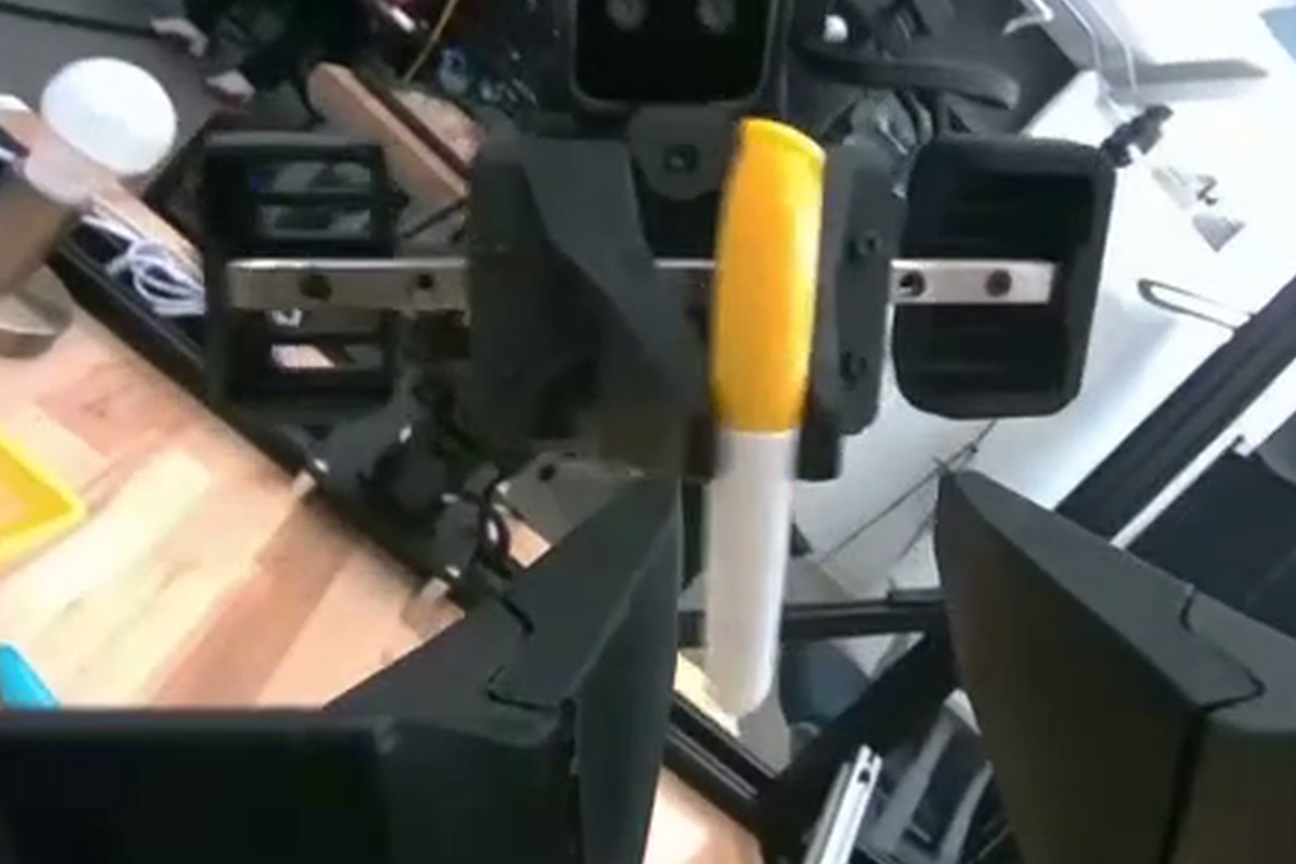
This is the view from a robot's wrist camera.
Which way in the image should the yellow marker located at x=761, y=282 be dragged so it ends up nearer the blue marker located at x=19, y=687, right or left?
Left
Mirror the photo across its vertical centre line. From the blue marker located at x=19, y=687, which way is the yellow marker located at x=761, y=282 now, left or right?
Left
